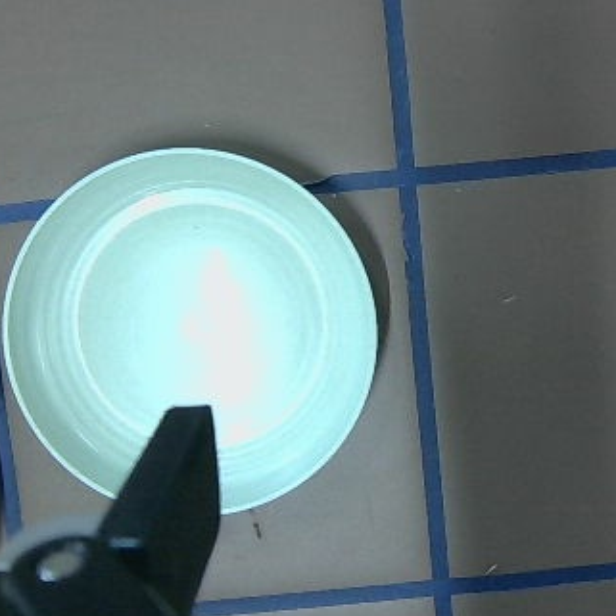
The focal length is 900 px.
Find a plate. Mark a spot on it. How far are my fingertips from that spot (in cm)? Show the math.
Where the fingertips would meet: at (484, 424), depth ≈ 15.9 cm
Plate: at (185, 277), depth ≈ 49.0 cm
Ahead = object depth − fingertip depth = 49.0 − 15.9 = 33.1 cm
Right of the fingertips ≈ -14.0 cm
Down from the fingertips ≈ 0.0 cm
Total distance = √(ahead² + right² + down²) = √(33.1² + (-14.0)² + 0.0²) = 35.9 cm
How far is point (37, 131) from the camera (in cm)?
48.5
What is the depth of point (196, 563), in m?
0.13
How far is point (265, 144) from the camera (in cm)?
48.8
